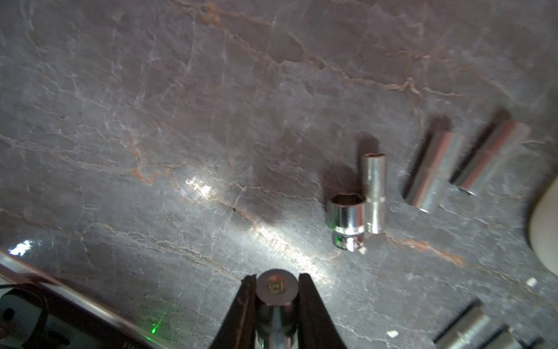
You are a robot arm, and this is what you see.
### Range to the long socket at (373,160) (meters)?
approx. 0.120 meters

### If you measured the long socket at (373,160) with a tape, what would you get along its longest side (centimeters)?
approx. 5.0 centimeters

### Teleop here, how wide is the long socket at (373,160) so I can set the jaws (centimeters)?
approx. 1.4 centimeters

